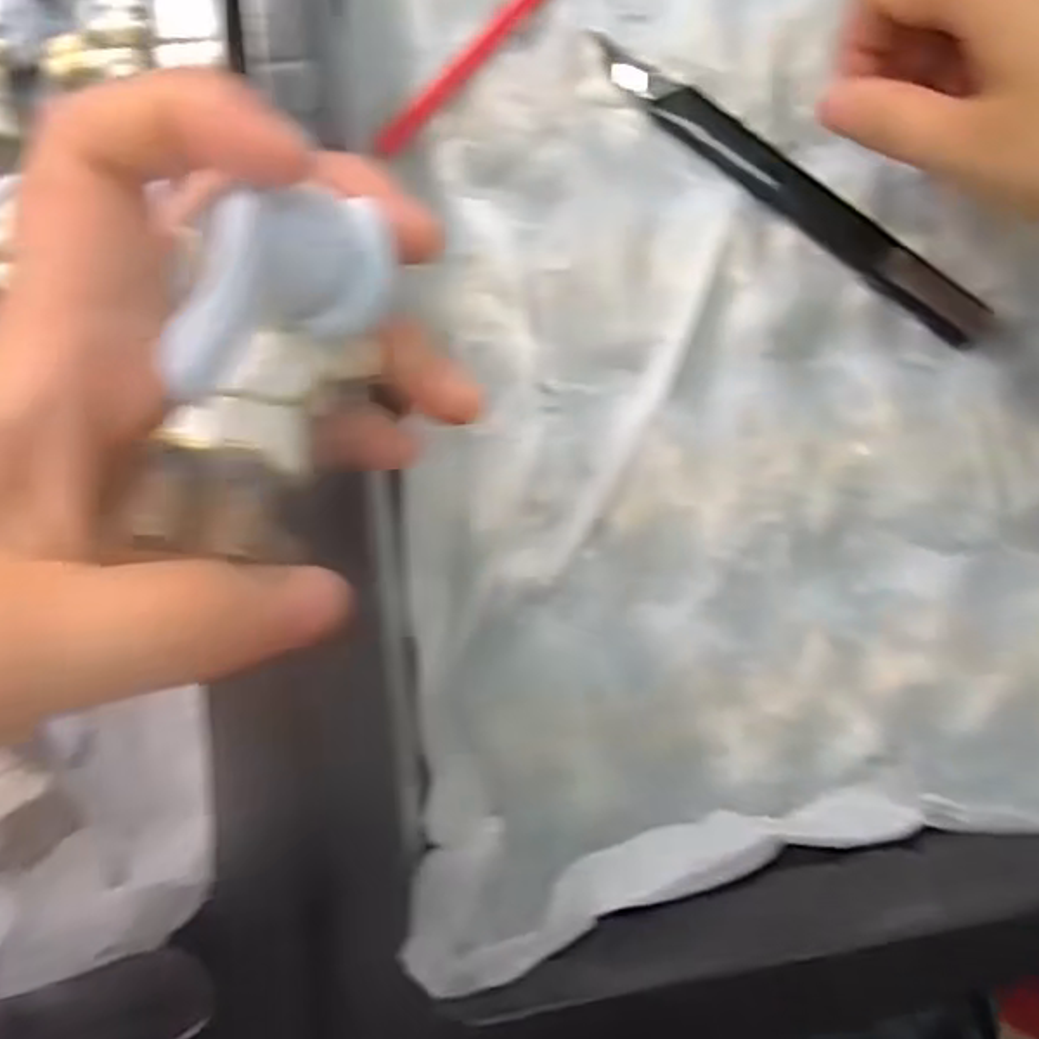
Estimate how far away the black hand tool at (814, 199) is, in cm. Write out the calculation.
Edge pixels: (601, 51), (988, 339)
True span parallel to the image plane ≈ 14.7 cm
Span in pixels = √((988 - 601)² + (339 - 51)²) = 482 px
Focal length ≈ 1030 px
Distance = focal length · true span / span in pixels = 1030 · 14.7 / 482 = 31.4 cm
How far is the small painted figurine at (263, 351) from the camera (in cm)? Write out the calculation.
Edge pixels: (322, 189), (206, 557)
True span parallel to the image plane ≈ 6.0 cm
Span in pixels = √((322 - 206)² + (557 - 189)²) = 386 px
Distance = focal length · true span / span in pixels = 1030 · 6.0 / 386 = 16.0 cm
